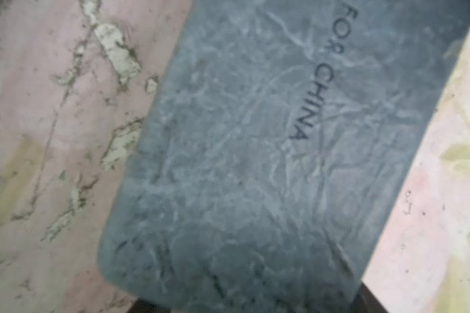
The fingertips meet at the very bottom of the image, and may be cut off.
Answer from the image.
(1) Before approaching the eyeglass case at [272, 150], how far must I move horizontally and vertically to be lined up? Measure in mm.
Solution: 4 to the right, then 55 up
